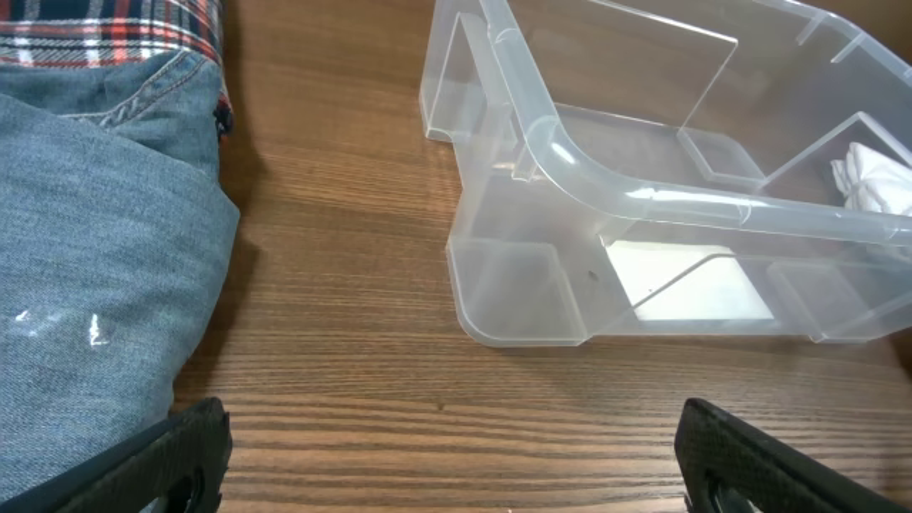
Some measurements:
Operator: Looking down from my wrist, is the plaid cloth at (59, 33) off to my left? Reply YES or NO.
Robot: YES
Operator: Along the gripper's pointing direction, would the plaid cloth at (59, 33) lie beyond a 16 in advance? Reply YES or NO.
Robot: NO
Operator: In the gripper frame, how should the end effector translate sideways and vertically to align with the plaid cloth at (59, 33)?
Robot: left by 7.8 in; up by 2.8 in
